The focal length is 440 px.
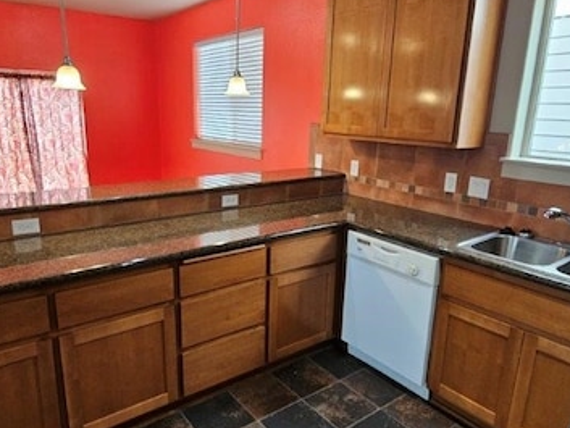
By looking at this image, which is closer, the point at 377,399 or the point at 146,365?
the point at 146,365

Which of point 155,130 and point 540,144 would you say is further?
point 155,130

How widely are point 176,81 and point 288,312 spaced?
12.3 feet

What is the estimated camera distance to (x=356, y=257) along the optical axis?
8.32ft

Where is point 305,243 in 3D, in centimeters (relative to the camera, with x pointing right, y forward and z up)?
(11, 245, -16)

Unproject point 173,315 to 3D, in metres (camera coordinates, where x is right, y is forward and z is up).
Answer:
(-0.52, 2.01, -0.47)

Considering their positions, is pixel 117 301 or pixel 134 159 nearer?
pixel 117 301

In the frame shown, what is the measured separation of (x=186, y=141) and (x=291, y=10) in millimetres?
2341

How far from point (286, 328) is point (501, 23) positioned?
1968 millimetres

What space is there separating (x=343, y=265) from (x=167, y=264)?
114cm

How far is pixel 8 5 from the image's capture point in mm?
4456

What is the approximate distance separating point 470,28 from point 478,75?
0.78ft

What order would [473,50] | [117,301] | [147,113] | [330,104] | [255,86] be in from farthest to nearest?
[147,113] > [255,86] > [330,104] > [473,50] > [117,301]

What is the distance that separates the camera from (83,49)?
507cm

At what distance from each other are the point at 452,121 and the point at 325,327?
137 cm

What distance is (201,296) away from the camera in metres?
2.08

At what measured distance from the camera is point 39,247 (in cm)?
192

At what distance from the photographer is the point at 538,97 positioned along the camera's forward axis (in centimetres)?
234

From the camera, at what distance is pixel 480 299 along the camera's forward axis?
2.01 meters

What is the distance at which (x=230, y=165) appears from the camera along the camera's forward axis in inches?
182

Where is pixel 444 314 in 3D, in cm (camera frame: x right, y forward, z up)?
(76, 216, -48)

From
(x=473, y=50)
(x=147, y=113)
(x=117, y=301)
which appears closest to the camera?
(x=117, y=301)

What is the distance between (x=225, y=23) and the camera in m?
4.28
